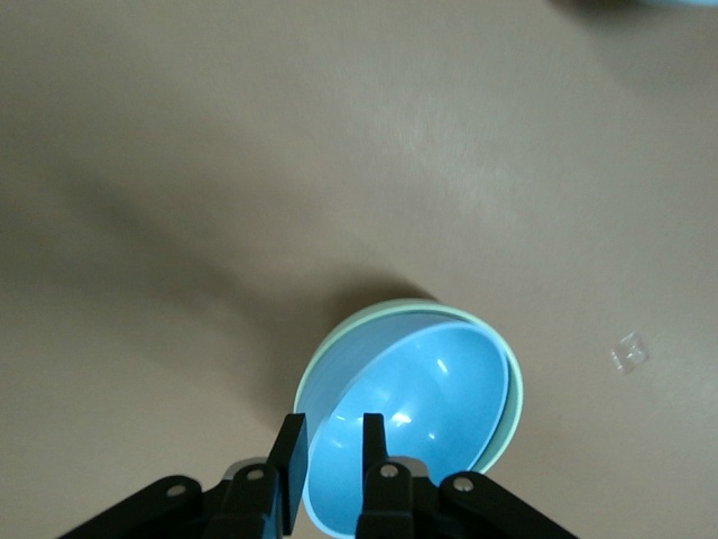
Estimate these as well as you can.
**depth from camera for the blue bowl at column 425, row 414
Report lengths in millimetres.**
Maybe 285 mm.

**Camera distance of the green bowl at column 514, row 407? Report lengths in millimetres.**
About 257 mm from the camera.

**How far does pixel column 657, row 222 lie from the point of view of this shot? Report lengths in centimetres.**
29.3 cm, roughly.

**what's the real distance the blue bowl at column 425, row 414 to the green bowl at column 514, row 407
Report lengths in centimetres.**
5.8 cm or so.

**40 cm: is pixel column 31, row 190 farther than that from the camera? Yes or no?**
No.

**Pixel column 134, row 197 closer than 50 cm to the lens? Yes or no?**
Yes.

